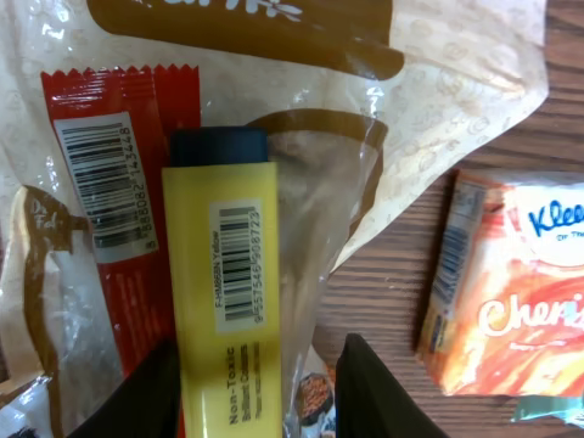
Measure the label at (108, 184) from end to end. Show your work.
Actual size ≈ 3.3 cm
Edge pixels: (91, 117), (127, 258)
Size in pixels = √((127 - 91)² + (258 - 117)²) = 146 px
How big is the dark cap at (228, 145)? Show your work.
Actual size ≈ 2.1 cm
Edge pixels: (171, 148), (267, 143)
Size in pixels = √((267 - 171)² + (148 - 143)²) = 96 px
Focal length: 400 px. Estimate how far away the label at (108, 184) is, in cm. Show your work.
Distance = focal length · actual size / size in pixels = 400 · 3.3 / 146 = 9.0 cm
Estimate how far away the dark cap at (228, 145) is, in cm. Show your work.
Distance = focal length · actual size / size in pixels = 400 · 2.1 / 96 = 8.8 cm
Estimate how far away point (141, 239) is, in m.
0.094
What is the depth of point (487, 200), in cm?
12.0
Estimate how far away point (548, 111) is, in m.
0.136
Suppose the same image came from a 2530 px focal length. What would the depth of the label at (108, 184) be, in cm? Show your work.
Distance = focal length · actual size / size in pixels = 2530 · 3.3 / 146 = 57.2 cm
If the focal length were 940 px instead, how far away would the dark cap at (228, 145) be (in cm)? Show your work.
Distance = focal length · actual size / size in pixels = 940 · 2.1 / 96 = 20.6 cm
